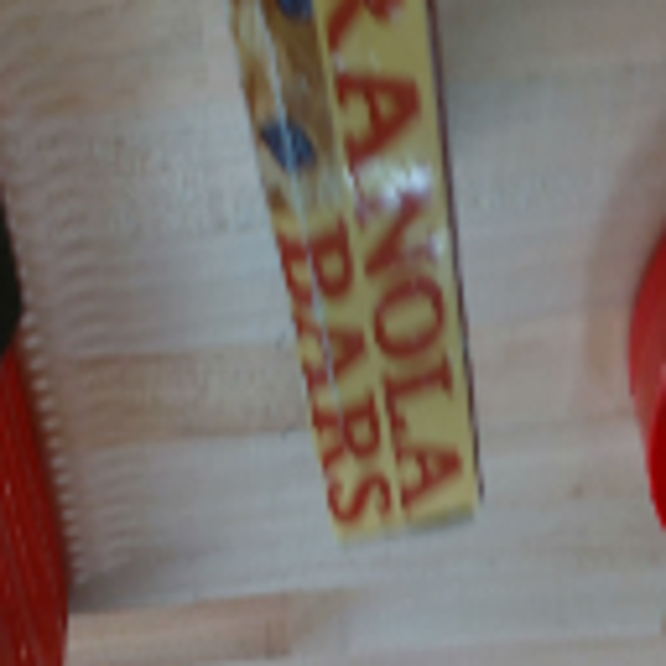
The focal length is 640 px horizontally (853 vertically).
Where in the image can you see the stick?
[356,262]

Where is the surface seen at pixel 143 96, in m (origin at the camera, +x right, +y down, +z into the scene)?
(-0.071, -0.065, 0.239)

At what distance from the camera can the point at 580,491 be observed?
0.303 m

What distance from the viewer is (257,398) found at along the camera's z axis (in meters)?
0.284

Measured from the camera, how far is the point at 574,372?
280 mm

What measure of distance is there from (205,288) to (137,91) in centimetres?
6.3

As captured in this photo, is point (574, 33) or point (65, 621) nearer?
point (574, 33)

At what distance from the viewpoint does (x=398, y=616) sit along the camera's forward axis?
0.331 metres

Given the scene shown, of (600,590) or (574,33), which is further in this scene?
(600,590)

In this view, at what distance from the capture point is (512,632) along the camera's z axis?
335 millimetres

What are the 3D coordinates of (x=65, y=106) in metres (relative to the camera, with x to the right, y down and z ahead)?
(-0.100, -0.063, 0.241)

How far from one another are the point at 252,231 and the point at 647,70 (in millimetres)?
154

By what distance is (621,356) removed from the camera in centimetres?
27.7

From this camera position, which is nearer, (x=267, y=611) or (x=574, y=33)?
(x=574, y=33)

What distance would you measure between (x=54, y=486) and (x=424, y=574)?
0.180 metres

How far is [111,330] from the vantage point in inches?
10.77

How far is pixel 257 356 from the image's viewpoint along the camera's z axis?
0.277 metres

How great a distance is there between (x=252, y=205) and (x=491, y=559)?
175 millimetres
